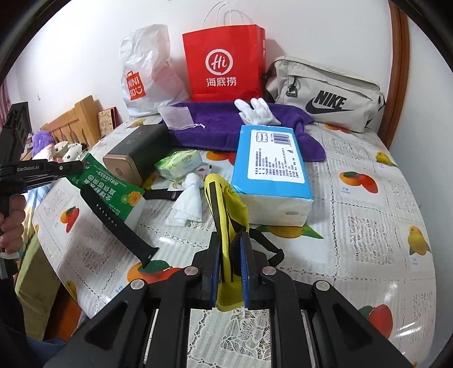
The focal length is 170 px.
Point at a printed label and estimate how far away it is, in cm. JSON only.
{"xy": [274, 160], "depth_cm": 20.7}
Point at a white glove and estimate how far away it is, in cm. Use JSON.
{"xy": [262, 115], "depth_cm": 34.3}
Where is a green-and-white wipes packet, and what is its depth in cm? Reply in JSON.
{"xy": [124, 199], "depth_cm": 20.1}
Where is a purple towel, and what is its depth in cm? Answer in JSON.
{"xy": [222, 122], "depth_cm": 42.2}
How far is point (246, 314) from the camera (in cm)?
13.9
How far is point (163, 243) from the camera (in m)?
0.199
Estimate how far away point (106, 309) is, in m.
0.046
